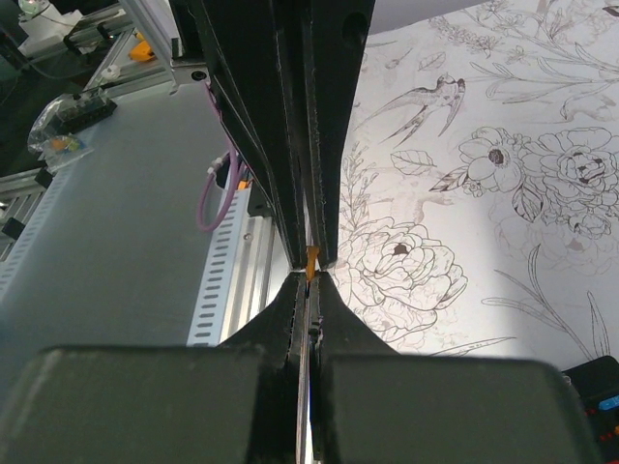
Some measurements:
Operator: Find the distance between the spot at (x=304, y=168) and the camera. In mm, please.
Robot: 127 mm
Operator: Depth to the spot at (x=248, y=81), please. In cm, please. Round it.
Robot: 11 cm
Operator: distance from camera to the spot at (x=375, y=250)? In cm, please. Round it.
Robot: 40 cm
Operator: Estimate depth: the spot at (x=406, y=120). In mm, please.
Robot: 497 mm
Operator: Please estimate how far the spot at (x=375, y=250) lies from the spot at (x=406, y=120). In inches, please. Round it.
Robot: 8 in
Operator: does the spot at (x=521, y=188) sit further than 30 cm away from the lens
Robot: yes
